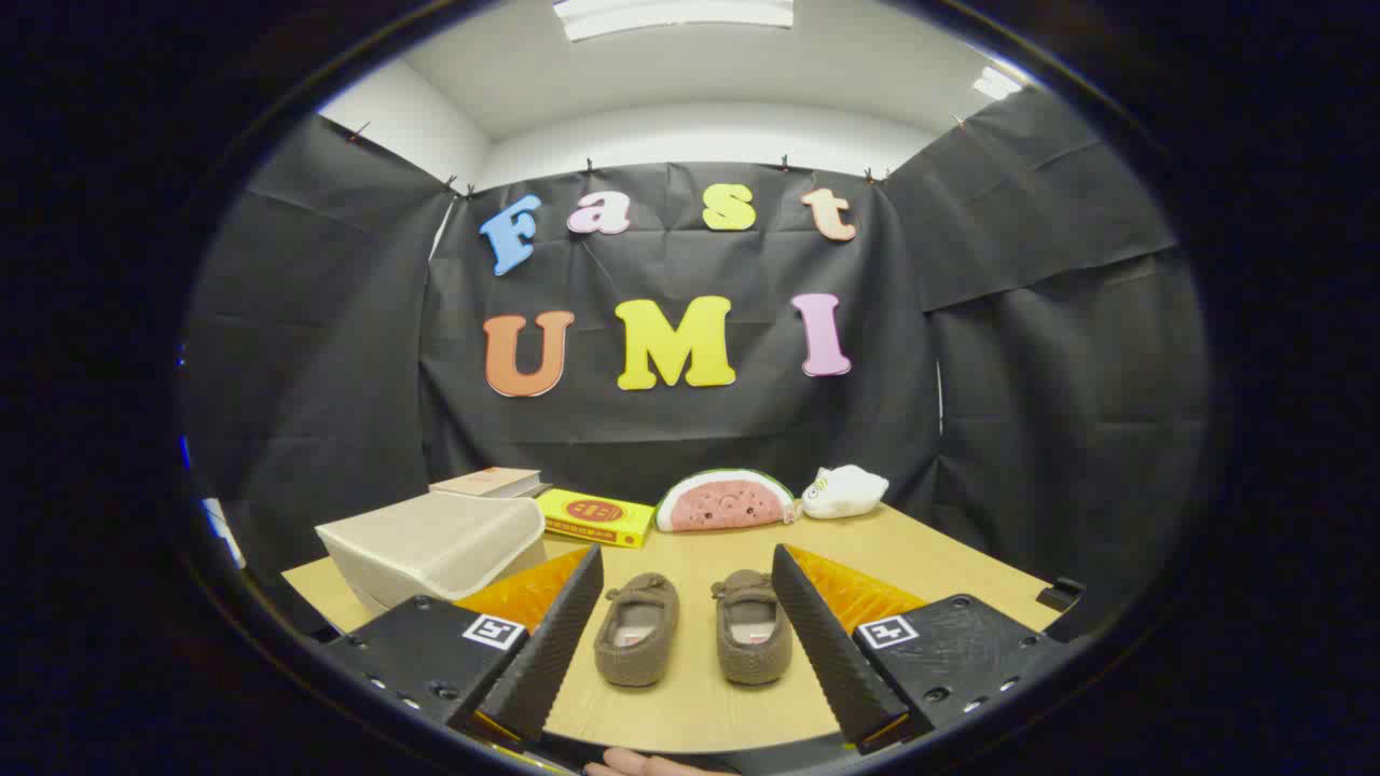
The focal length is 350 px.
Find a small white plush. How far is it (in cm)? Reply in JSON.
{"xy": [844, 490], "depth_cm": 68.0}
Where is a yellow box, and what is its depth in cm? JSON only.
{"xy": [596, 517], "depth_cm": 65.2}
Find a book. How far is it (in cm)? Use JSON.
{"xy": [487, 482], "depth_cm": 67.2}
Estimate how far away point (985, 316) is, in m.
0.749
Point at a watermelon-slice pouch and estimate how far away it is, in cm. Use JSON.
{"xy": [725, 502], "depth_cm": 69.1}
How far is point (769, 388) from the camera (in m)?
1.037
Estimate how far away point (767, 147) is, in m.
1.127
